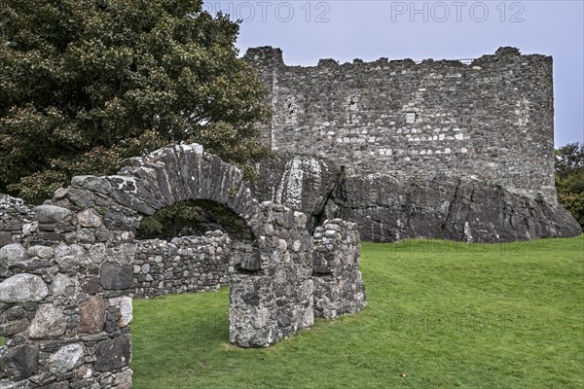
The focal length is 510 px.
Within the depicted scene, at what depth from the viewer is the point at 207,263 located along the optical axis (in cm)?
1667

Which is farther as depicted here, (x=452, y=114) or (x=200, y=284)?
(x=452, y=114)

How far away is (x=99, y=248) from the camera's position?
7.19 m

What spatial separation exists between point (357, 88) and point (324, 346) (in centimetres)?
2139

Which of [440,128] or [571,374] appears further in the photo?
[440,128]

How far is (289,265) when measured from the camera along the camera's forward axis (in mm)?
11125

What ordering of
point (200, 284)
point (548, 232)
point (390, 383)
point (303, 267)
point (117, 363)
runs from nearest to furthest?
point (117, 363), point (390, 383), point (303, 267), point (200, 284), point (548, 232)

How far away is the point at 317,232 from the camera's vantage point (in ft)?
44.4

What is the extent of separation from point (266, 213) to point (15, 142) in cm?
1035

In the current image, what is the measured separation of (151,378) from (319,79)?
24.1 m

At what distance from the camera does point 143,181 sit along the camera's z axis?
24.8 feet

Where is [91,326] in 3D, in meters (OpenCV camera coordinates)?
(-2.79, 1.83, 7.10)

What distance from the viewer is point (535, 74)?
28766 millimetres

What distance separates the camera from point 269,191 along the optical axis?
27375mm

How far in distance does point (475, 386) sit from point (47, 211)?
7.52 m

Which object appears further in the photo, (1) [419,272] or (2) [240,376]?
(1) [419,272]

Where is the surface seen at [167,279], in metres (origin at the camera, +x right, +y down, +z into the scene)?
(-3.78, 2.60, 15.57)

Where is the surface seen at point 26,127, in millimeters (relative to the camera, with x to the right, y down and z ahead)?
(-8186, -2058, 15766)

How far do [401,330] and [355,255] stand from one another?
257 centimetres

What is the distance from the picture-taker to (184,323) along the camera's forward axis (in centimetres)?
1223

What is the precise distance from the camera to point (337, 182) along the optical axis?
94.3ft

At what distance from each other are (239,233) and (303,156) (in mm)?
18621

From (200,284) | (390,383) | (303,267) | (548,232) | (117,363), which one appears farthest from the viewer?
(548,232)
